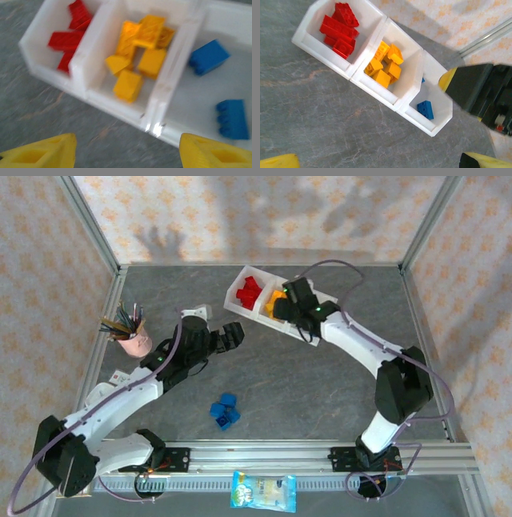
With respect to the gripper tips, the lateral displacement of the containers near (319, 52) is 10.6cm left.
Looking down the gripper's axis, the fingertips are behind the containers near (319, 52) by 23.2cm.
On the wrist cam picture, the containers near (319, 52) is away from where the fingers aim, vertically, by 2.2cm up.
